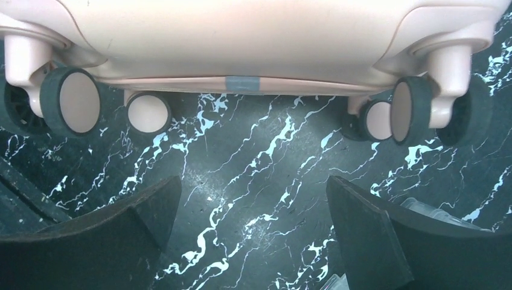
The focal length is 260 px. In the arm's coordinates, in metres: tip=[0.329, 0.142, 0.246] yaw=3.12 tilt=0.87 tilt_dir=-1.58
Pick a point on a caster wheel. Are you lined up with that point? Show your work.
Caster wheel: at (411, 103)
Spot straight below the gripper: (255, 160)
Offset right in the image ≈ 0.110 m
Offset up in the image ≈ 0.049 m
Image right, in the arm's axes = (cos(yaw), sin(yaw)) = (cos(3.12), sin(3.12)) = (-1.000, 0.022)
Image up, in the arm's axes = (-sin(yaw), cos(yaw)) = (-0.022, -1.000)
Move = offset right × image right + offset up × image up = 0.110 × (-1.000, 0.022) + 0.049 × (-0.022, -1.000) = (-0.111, -0.047) m
New position = tip + move = (0.329, 0.142) + (-0.111, -0.047) = (0.218, 0.095) m
Length of the move = √((-0.111)² + (-0.047)²) = 0.121 m
Lined up (within 0.02 m)? 0.121 ≥ 0.02, so no
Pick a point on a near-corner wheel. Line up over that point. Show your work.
Near-corner wheel: at (150, 116)
Spot straight below the gripper: (255, 160)
Offset right in the image ≈ -0.132 m
Offset up in the image ≈ 0.058 m
Image right, in the arm's axes = (cos(yaw), sin(yaw)) = (cos(3.12), sin(3.12)) = (-1.000, 0.022)
Image up, in the arm's axes = (-sin(yaw), cos(yaw)) = (-0.022, -1.000)
Move = offset right × image right + offset up × image up = -0.132 × (-1.000, 0.022) + 0.058 × (-0.022, -1.000) = (0.131, -0.061) m
New position = tip + move = (0.329, 0.142) + (0.131, -0.061) = (0.460, 0.081) m
Length of the move = √(0.131² + (-0.061)²) = 0.145 m
Lined up already (within 0.02 m)? 0.145 ≥ 0.02, so no
